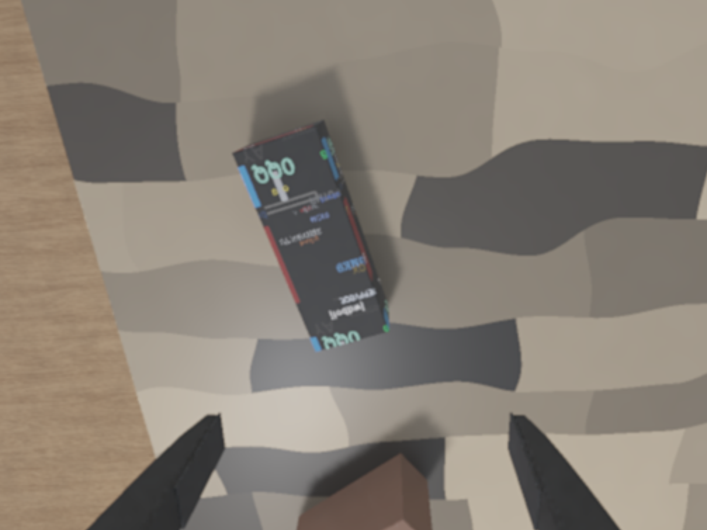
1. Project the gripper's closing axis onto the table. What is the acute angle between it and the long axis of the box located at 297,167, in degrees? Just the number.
74
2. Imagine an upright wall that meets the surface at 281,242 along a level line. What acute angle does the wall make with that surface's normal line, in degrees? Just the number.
0
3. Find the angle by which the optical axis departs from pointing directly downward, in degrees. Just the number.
22
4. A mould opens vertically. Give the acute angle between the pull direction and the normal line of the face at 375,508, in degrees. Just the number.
90
